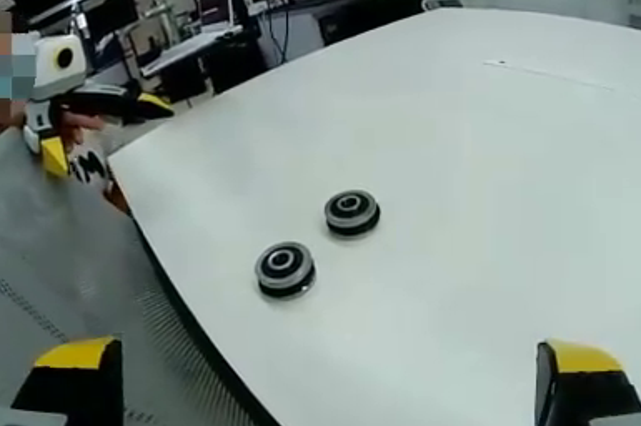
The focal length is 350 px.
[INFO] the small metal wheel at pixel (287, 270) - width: 4 cm
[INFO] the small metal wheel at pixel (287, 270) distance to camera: 24 cm
